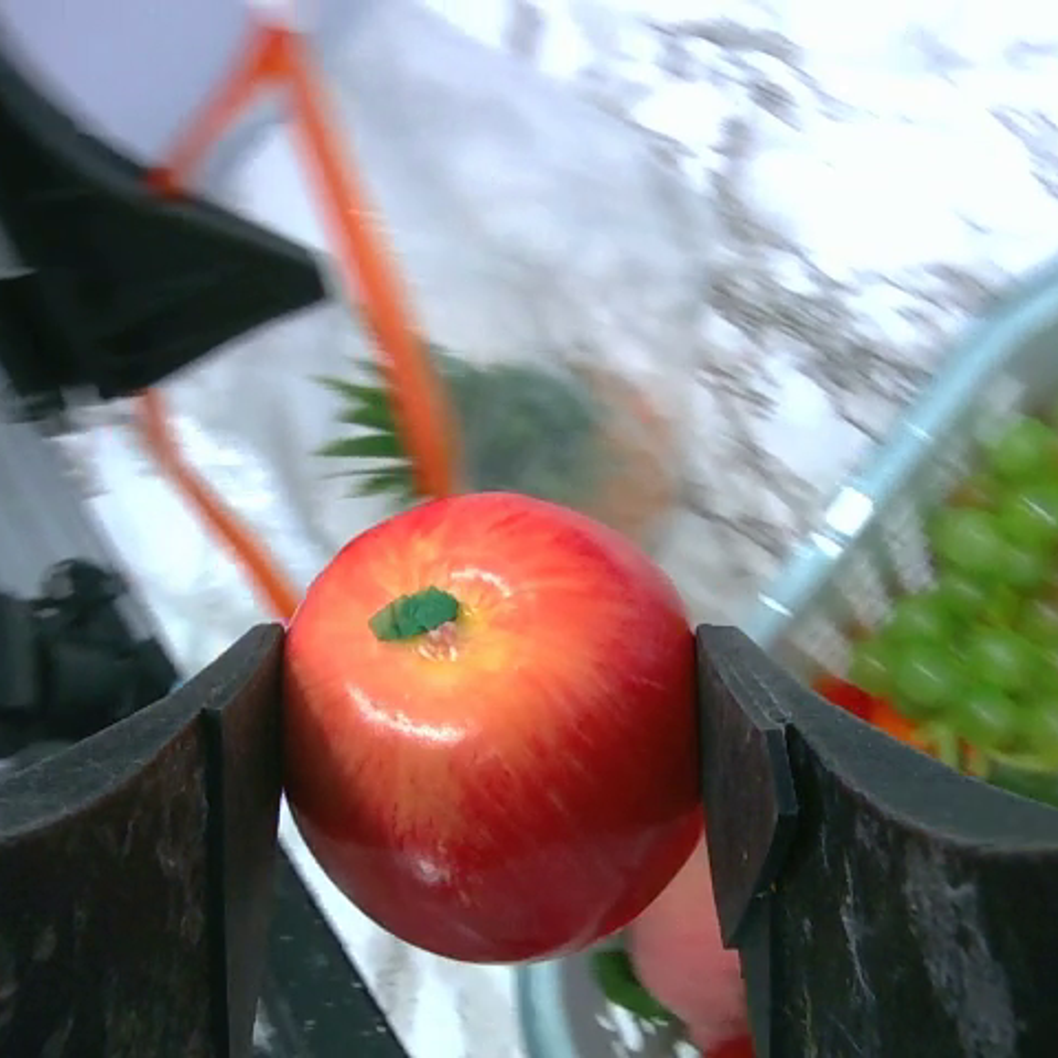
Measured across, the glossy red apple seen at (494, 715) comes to 60 mm.
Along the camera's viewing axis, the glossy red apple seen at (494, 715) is 118 mm out.
